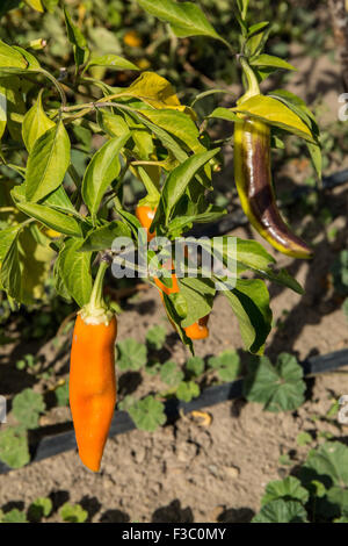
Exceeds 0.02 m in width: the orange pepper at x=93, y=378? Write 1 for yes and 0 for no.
1

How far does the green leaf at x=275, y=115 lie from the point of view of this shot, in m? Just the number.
0.647

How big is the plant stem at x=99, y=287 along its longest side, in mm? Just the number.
40

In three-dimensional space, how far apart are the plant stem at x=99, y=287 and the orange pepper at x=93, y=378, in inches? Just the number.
2.7

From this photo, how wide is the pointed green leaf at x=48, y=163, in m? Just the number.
0.028

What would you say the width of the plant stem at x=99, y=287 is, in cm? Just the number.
0.7

